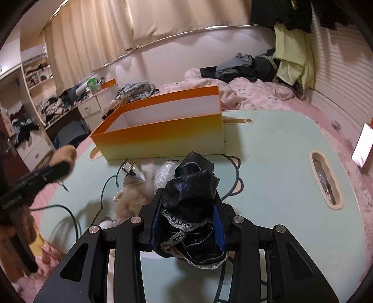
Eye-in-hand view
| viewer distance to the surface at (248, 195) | 0.148 m |
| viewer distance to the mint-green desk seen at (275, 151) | 0.184 m |
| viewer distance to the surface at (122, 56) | 1.210 m |
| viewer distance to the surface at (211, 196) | 0.091 m |
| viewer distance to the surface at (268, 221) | 0.118 m |
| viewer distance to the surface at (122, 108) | 0.316 m |
